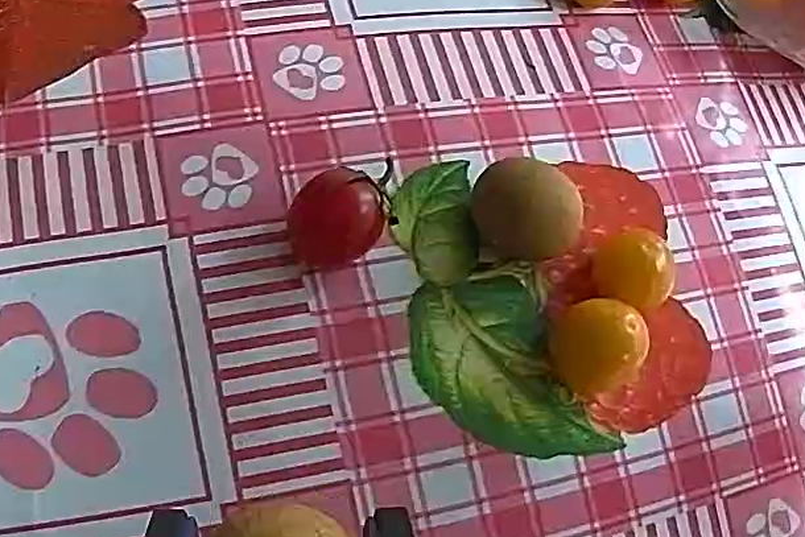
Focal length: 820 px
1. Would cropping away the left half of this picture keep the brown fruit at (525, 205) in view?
yes
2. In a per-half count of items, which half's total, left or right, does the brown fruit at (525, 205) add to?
right
